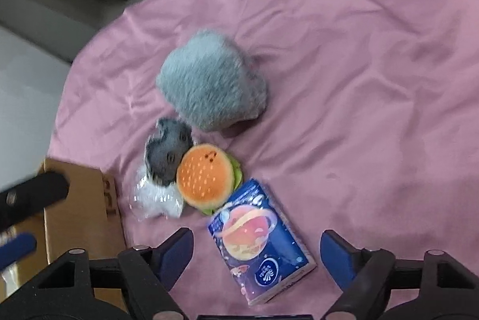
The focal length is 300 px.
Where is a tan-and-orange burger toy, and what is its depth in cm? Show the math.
Position in the image: (208, 175)
Edge pixels: (186, 202), (224, 153)
Apparent size = √((224 - 186)² + (202 - 153)²) = 62 px
Physical size ≈ 4.8 cm
Distance = focal length × physical size / apparent size = 300 × 4.8 / 62 = 23.2 cm
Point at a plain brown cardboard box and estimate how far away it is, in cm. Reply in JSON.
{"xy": [87, 220], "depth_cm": 26.2}
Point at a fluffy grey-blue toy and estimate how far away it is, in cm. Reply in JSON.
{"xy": [206, 77], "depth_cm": 19.7}
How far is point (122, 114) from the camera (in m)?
0.359
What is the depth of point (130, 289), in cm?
6.7
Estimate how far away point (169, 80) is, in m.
0.210
